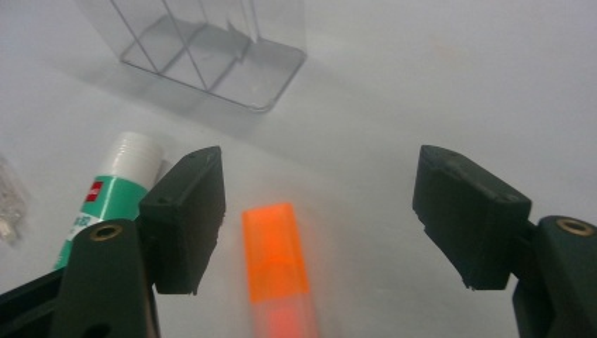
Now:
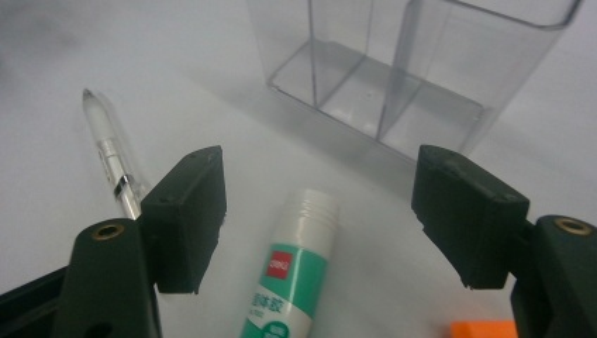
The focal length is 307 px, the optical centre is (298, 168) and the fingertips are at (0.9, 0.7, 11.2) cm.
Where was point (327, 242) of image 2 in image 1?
[144, 172]
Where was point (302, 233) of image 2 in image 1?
[117, 164]
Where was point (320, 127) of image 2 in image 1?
[162, 89]
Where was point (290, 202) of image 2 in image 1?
[113, 144]
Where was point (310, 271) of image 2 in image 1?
[124, 193]
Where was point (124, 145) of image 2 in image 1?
out of view
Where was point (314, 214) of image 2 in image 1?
[131, 151]
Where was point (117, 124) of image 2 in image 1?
out of view
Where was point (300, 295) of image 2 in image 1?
[111, 212]
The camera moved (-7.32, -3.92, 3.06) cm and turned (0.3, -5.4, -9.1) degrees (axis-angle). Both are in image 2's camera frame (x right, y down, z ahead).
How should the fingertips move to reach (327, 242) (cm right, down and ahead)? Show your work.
Match in image 1: (144, 172)
Lens distortion: small
Corrected for the turn = (144, 172) rotated by (-0.3, 5.4, 9.1) degrees = (180, 152)
Shift in x = 180 − 327 = -147 px
Pixels from centre = 180 − 298 = -118 px
Depth = (focal length × move right − pixels from centre × move ahead) / shift = (307 × (-7.32) − (-118) × 3.06) / (-147) = (-2247.24 − (-361.08)) / (-147) = -1886.16 / (-147) = 12.8 cm
Right of the camera = (x − centre x) × depth / focal length = (327 − 298) × 12.8 / 307 = 1.2 cm
Down from the camera = (y − centre y) × depth / focal length = (242 − 168) × 12.8 / 307 = 3.1 cm
From the fingertips = (right, down, depth) − fingertips = (1.2, 3.1, 12.8) − (0.9, 0.7, 11.2) = (0.3, 2.4, 1.6) cm
If I closed now, would that point be between the fingertips? no
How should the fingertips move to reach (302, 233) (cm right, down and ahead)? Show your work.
Match in image 1: (117, 164)
Lens distortion: small
Corrected for the turn = (117, 164) rotated by (-0.3, 5.4, 9.1) degrees = (157, 141)
Shift in x = 157 − 302 = -145 px
Pixels from centre = 157 − 298 = -141 px
Depth = (focal length × move right − pixels from centre × move ahead) / shift = (307 × (-7.32) − (-141) × 3.06) / (-145) = (-2247.24 − (-431.46)) / (-145) = -1815.78 / (-145) = 12.5 cm
Right of the camera = (x − centre x) × depth / focal length = (302 − 298) × 12.5 / 307 = 0.2 cm
Down from the camera = (y − centre y) × depth / focal length = (233 − 168) × 12.5 / 307 = 2.6 cm
From the fingertips = (right, down, depth) − fingertips = (0.2, 2.6, 12.5) − (0.9, 0.7, 11.2) = (-0.7, 1.9, 1.3) cm
If I closed now, would that point be between the fingertips? no
